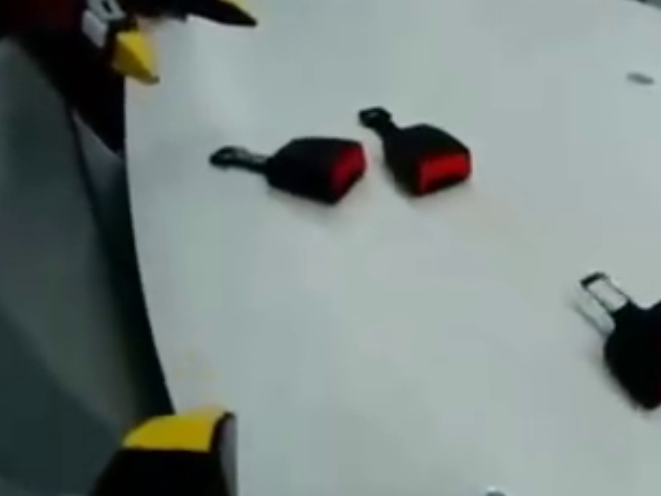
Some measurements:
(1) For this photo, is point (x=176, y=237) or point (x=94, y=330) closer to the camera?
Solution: Point (x=94, y=330)
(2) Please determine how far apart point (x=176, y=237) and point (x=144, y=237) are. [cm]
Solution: 3.1 cm
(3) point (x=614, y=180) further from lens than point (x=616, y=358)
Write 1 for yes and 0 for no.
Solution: 1
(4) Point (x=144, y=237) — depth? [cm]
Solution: 34.6 cm
